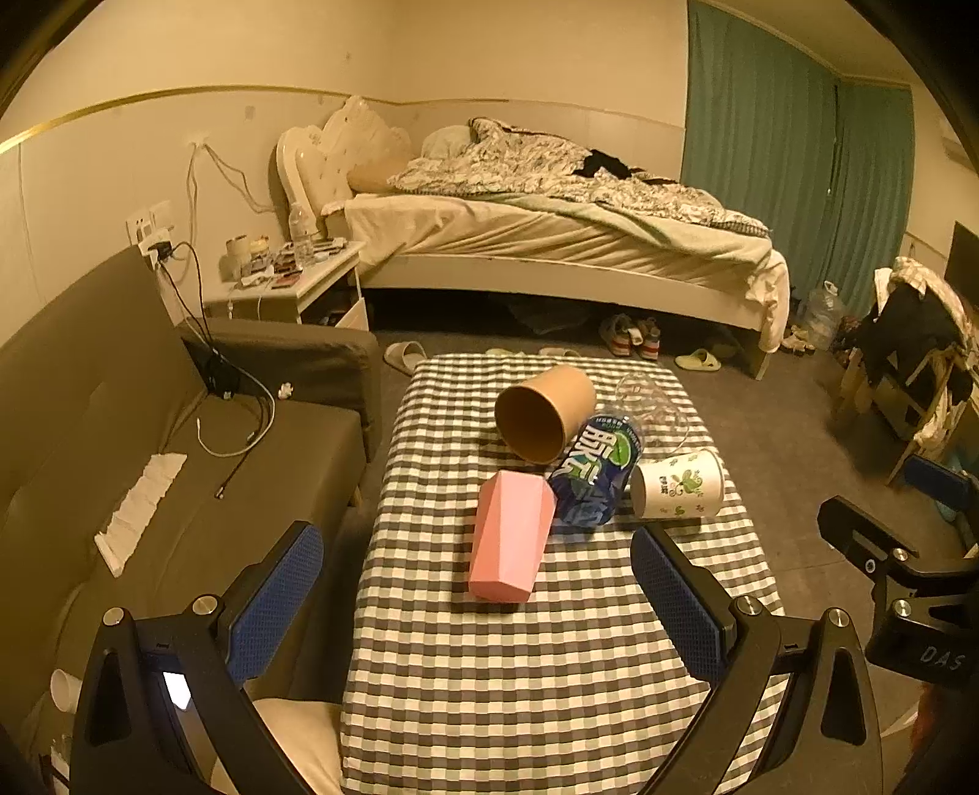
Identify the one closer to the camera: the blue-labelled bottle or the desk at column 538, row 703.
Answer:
desk
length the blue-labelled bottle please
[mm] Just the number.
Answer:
124
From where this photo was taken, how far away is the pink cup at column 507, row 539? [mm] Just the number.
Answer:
273
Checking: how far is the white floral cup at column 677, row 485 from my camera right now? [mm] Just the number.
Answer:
305
